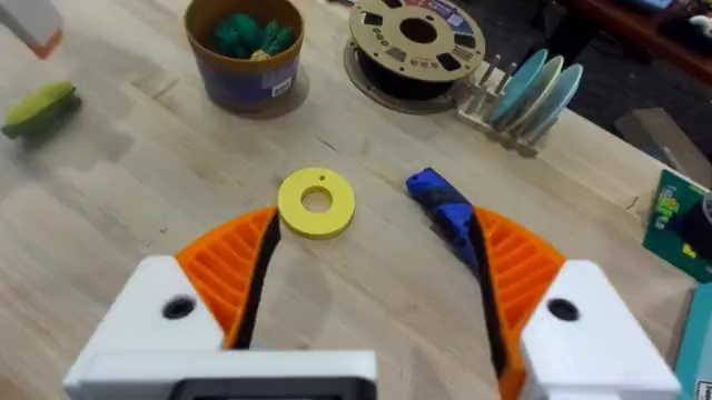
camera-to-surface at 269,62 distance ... 46.0 cm.
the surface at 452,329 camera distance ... 43.9 cm.
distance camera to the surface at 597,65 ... 231.1 cm.
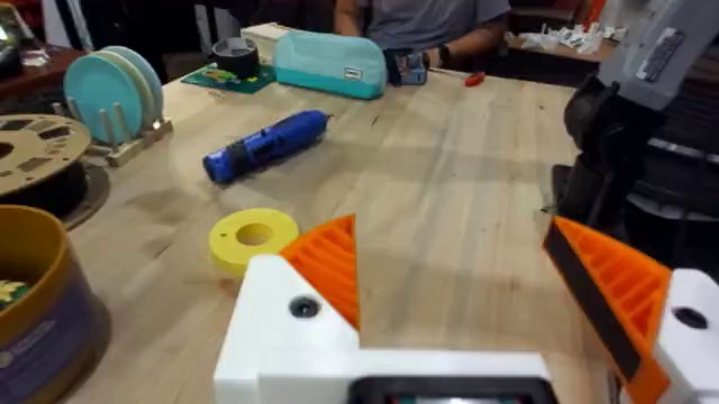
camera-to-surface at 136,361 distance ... 31.3 cm.
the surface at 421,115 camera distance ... 72.3 cm.
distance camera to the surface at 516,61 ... 164.2 cm.
